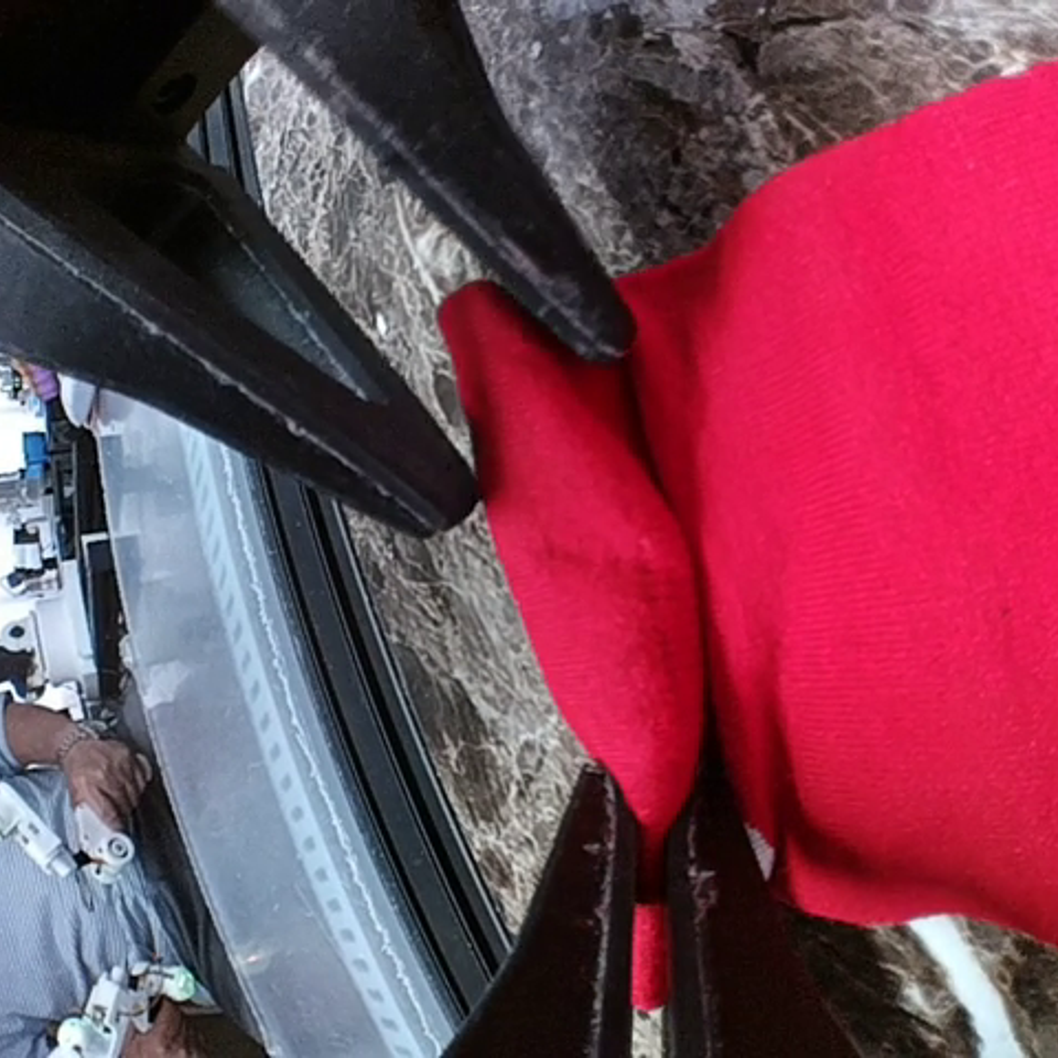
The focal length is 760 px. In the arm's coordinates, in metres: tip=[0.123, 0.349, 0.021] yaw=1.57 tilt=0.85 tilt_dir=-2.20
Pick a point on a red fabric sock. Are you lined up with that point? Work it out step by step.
Red fabric sock: pixel (979, 452)
Where the gripper would land if lowered straight down: (695, 776)
Gap right in the picture ≈ 0.031 m
Gap up in the picture ≈ 0.039 m
Picture right, in the arm's axes = (cos(yaw), sin(yaw)) = (cos(1.57), sin(1.57)) = (0.001, 1.000)
Picture up, in the arm's axes = (-sin(yaw), cos(yaw)) = (-1.000, 0.001)
Move = gap right × picture right + gap up × picture up = 0.031 × (0.001, 1.000) + 0.039 × (-1.000, 0.001) = (-0.039, 0.031) m
Goal = tip + move = (0.123, 0.349) + (-0.039, 0.031) = (0.084, 0.380) m
Length of the move = √((-0.039)² + 0.031²) = 0.050 m
Lined up (within 0.02 m)? 0.050 ≥ 0.02, so no
